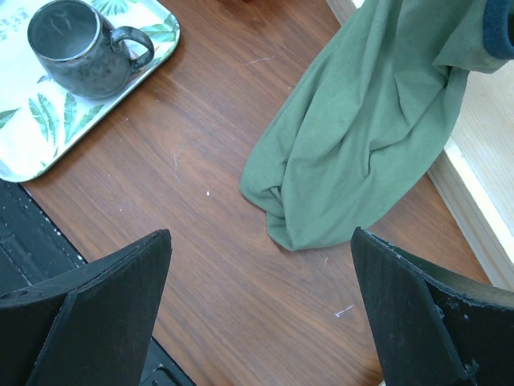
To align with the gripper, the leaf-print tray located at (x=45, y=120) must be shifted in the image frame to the right.
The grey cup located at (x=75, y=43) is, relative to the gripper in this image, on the left.
